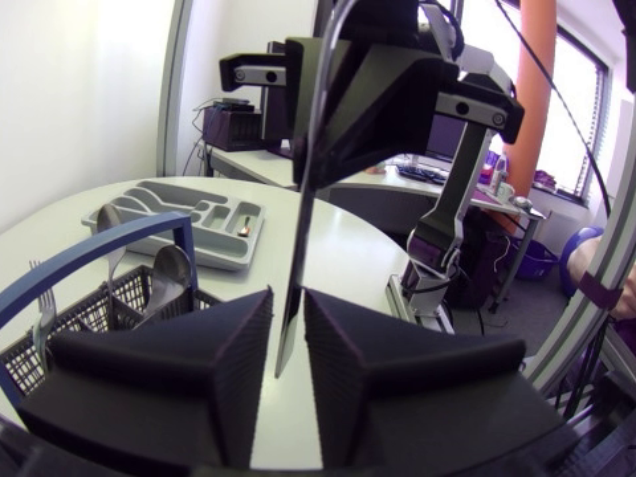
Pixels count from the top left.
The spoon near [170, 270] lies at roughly 23.5 cm from the camera.
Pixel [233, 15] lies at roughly 169.4 cm from the camera.
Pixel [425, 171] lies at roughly 176.5 cm from the camera.
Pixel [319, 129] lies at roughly 8.1 cm from the camera.
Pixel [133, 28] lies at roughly 73.6 cm from the camera.
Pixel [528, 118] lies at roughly 173.8 cm from the camera.
